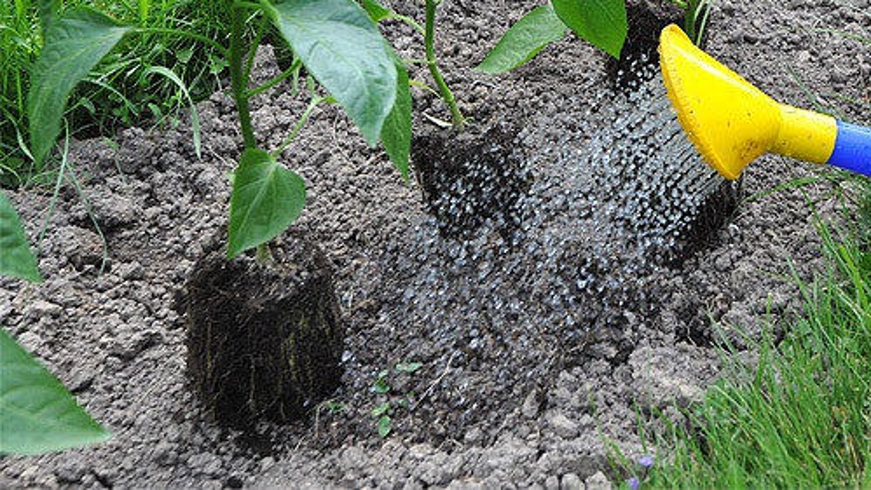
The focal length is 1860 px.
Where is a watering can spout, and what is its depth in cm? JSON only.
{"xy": [866, 150], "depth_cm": 118.0}
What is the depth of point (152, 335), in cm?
120.5
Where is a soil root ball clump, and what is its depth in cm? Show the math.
Position in the image: (264, 333)
Endpoints: (245, 428), (285, 238)
Size in the image = √((285 − 245)² + (428 − 238)²) = 194 px
Physical size ≈ 11.8 cm
Distance = focal length × physical size / size in the image = 1860 × 11.8 / 194 = 113.1 cm
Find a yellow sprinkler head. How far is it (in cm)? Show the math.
Position in the image: (735, 112)
Endpoints: (660, 63), (822, 163)
Size in the image = √((822 − 660)² + (163 − 63)²) = 190 px
Physical size ≈ 11.8 cm
Distance = focal length × physical size / size in the image = 1860 × 11.8 / 190 = 115.5 cm
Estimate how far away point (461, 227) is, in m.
1.26
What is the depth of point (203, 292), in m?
1.12
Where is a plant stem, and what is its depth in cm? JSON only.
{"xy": [430, 30], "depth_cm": 121.0}
